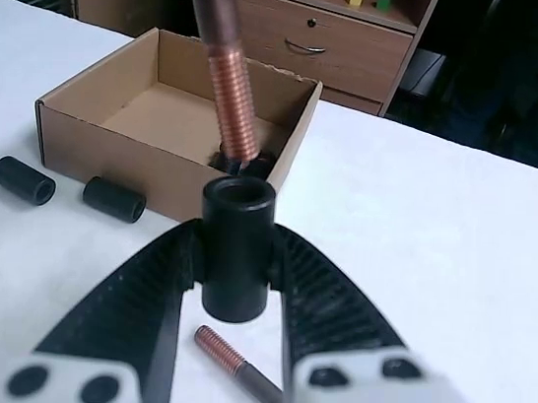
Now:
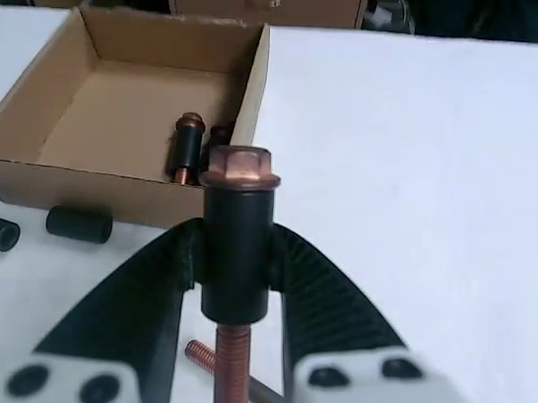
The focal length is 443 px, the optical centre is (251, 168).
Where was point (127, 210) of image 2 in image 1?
[163, 197]
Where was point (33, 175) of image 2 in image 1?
[90, 141]
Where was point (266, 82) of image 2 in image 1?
[306, 135]
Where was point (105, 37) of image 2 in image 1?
[172, 61]
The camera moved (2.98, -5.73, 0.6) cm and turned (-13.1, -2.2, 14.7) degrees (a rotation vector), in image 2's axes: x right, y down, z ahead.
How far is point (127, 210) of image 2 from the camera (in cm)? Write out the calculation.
In image 1: (163, 197)
Lens distortion: small
Without the rotation = (163, 197) rotated by (13.1, 2.2, -14.7) degrees = (177, 116)
Shift in y = 116 − 210 = -94 px
Pixels from centre = 116 − 168 = -52 px
Depth = (focal length × move down − pixels from centre × move ahead) / shift = (443 × (-5.73) − (-52) × 0.6) / (-94) = (-2538.39 − (-31.2)) / (-94) = -2507.19 / (-94) = 26.7 cm
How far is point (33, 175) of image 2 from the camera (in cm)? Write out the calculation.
In image 1: (90, 141)
Lens distortion: small
Without the rotation = (90, 141) rotated by (13.1, 2.2, -14.7) degrees = (90, 80)
Shift in y = 80 − 175 = -95 px
Pixels from centre = 80 − 168 = -88 px
Depth = (focal length × move down − pixels from centre × move ahead) / shift = (443 × (-5.73) − (-88) × 0.6) / (-95) = (-2538.39 − (-52.8)) / (-95) = -2485.59 / (-95) = 26.2 cm
